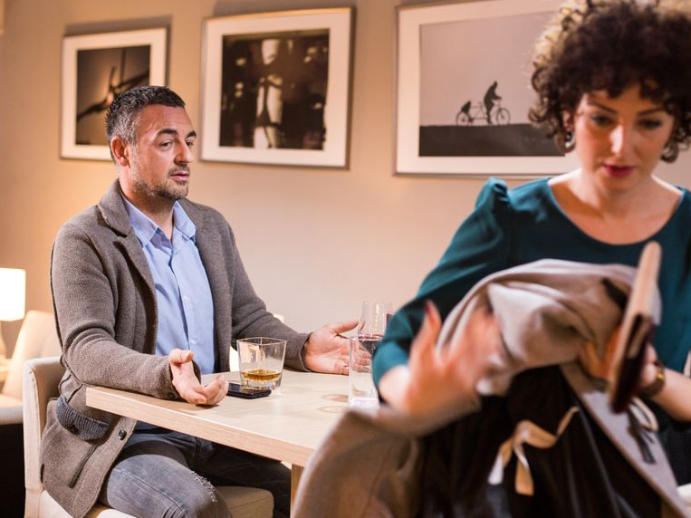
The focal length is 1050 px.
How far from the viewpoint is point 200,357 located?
2.91 meters

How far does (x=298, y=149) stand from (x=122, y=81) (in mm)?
1348

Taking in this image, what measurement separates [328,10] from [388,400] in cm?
352

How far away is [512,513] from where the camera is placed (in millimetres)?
1297

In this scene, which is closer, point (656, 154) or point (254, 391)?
point (656, 154)

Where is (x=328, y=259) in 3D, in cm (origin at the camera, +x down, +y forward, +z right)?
(0, 474, -8)

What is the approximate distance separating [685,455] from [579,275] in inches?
26.9

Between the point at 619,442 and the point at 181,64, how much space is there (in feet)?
14.4

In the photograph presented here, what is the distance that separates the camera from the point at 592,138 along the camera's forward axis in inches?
54.1

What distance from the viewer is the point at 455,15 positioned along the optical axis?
4.19 m

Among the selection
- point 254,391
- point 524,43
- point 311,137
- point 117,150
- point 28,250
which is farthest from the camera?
point 28,250

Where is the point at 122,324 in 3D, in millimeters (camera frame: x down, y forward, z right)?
(174, 2755, -589)

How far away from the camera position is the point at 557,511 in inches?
50.5

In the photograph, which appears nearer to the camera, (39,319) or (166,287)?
(166,287)

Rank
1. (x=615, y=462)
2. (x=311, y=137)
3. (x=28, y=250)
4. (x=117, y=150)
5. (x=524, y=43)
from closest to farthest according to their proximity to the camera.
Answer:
1. (x=615, y=462)
2. (x=117, y=150)
3. (x=524, y=43)
4. (x=311, y=137)
5. (x=28, y=250)

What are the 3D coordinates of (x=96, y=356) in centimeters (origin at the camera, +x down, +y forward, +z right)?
(24, 255, -61)

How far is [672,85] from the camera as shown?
1.34m

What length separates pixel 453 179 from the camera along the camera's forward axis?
167 inches

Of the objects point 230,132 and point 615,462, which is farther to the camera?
point 230,132

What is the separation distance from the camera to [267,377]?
2543 millimetres

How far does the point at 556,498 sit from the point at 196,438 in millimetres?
1697

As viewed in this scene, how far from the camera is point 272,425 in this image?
218cm

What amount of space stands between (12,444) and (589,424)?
2.70m
